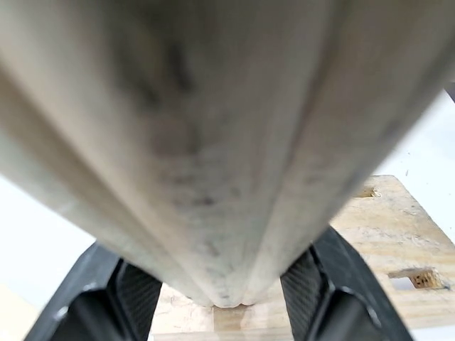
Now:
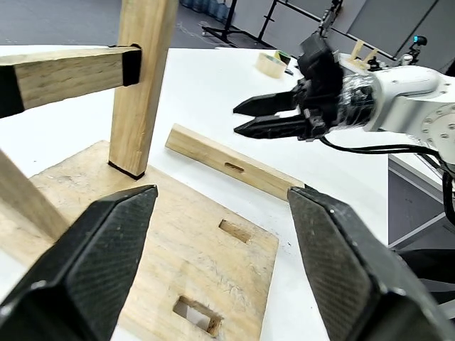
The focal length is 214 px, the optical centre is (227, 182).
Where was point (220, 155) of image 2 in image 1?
hidden
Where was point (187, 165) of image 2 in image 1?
hidden
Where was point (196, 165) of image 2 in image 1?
hidden
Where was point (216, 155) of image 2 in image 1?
hidden
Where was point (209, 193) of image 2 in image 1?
hidden
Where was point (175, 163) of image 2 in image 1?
hidden
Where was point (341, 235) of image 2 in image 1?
on the gripper
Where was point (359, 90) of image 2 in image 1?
out of view
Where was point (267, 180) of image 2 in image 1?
hidden
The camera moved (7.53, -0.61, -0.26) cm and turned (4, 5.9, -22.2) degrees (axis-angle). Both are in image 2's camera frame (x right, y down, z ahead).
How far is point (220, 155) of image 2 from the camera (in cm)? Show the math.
In image 1: hidden, so can't triangulate
Depth by eye ≈ 31.5 cm
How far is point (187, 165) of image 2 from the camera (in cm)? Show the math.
In image 1: hidden, so can't triangulate
Depth by eye ≈ 31.3 cm
